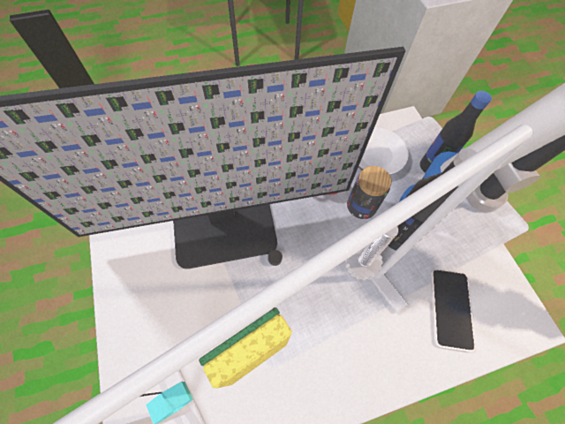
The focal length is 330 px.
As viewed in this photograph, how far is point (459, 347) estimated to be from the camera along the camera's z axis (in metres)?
0.641

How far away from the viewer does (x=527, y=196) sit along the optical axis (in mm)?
1734

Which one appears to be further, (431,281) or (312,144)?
(431,281)

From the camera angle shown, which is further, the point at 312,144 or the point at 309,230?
the point at 309,230

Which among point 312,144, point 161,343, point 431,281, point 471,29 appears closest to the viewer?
point 312,144

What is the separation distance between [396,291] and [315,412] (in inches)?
10.92

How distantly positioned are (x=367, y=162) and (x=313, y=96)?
16.86 inches

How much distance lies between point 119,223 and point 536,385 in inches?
65.08

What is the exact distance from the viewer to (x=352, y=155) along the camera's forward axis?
0.592 metres

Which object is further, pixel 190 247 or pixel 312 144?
pixel 190 247

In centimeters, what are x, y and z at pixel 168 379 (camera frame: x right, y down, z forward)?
(-20.7, 30.2, 60.0)

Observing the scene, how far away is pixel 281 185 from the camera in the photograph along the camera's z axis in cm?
63.4

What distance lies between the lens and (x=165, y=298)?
676 millimetres

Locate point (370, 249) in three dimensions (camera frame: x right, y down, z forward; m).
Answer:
(0.084, 0.036, 0.318)

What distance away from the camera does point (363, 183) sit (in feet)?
2.188

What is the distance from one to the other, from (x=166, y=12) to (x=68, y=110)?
239.4 cm

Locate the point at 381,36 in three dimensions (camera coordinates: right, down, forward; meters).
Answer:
(0.484, -0.853, 1.617)

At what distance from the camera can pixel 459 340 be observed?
0.647 metres

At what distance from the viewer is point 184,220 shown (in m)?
0.743

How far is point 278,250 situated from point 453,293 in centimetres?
37.4

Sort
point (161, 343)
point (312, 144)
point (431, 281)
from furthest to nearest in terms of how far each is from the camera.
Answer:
point (431, 281) → point (161, 343) → point (312, 144)

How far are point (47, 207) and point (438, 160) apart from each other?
71.3 cm

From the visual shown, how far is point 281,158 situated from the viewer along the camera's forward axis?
0.554m
